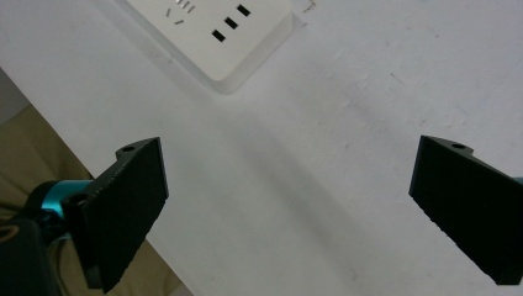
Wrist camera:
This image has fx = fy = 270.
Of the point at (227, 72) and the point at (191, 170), the point at (191, 170) is lower.
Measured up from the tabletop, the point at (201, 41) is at 3 cm.
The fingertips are 10 cm off the tabletop.
